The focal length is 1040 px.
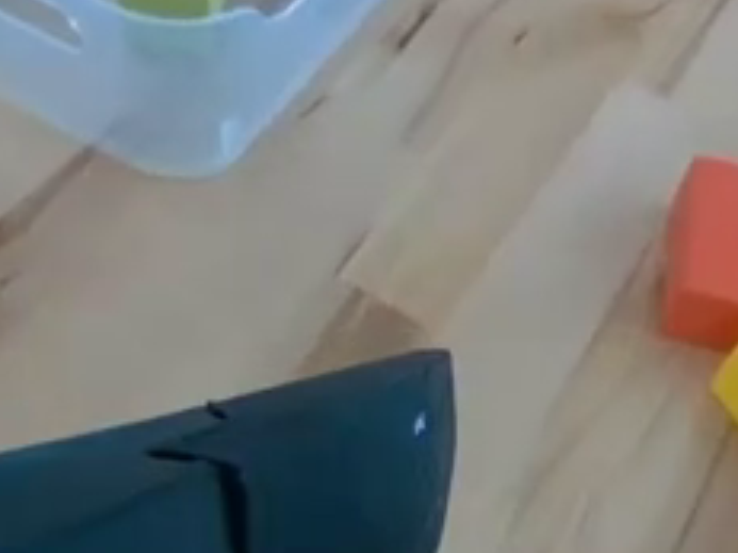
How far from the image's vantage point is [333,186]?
369 mm

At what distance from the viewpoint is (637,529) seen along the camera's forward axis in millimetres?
311

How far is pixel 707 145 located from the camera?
0.399 meters

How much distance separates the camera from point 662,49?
0.426 metres

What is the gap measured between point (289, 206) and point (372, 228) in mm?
29

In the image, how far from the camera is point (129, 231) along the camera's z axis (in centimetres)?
35.2

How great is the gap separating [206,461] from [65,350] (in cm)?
27.1

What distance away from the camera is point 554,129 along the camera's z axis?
0.395 metres

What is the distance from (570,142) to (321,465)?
330mm

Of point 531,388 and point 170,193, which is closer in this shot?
point 531,388

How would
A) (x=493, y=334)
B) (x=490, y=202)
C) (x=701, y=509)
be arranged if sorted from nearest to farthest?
(x=701, y=509) → (x=493, y=334) → (x=490, y=202)

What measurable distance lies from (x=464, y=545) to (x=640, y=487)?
5.9cm

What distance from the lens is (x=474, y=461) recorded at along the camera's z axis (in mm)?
319

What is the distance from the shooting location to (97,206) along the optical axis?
35.6cm

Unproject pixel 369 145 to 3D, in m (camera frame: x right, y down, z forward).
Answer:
(0.001, -0.047, 0.381)

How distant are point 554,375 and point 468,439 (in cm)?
3.7

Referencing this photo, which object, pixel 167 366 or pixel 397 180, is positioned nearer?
pixel 167 366

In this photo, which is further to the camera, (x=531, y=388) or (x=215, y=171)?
(x=215, y=171)

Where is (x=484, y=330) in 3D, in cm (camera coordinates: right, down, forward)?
(3.9, 1.8, 34.4)

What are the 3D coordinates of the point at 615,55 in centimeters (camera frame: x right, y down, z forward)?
(10.3, -9.2, 42.1)

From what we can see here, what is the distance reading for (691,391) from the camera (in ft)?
1.107

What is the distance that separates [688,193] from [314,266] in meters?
0.131

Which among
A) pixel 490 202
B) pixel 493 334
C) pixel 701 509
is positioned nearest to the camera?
pixel 701 509
